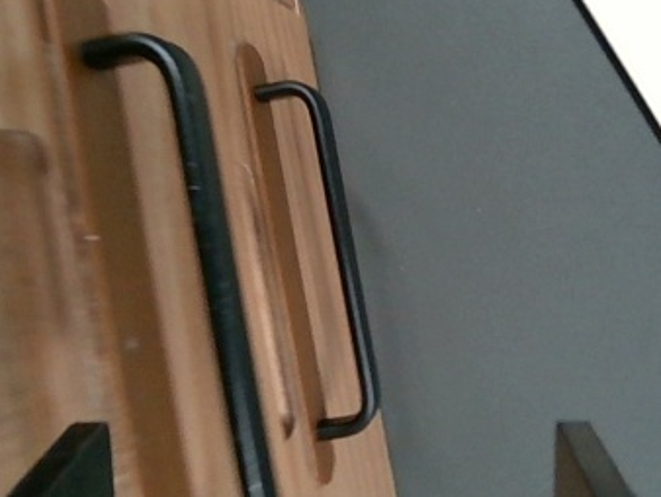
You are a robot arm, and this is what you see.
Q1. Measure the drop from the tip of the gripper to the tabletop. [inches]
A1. Approx. 12.4 inches.

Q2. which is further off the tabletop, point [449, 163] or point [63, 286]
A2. Point [63, 286].

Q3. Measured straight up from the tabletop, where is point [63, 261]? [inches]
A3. Approx. 12.0 inches.

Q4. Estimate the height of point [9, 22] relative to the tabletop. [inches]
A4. Approx. 12.1 inches.

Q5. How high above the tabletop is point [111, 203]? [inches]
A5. Approx. 11.0 inches.

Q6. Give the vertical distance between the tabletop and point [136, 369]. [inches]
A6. Approx. 11.2 inches.

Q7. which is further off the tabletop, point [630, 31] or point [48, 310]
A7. Point [48, 310].

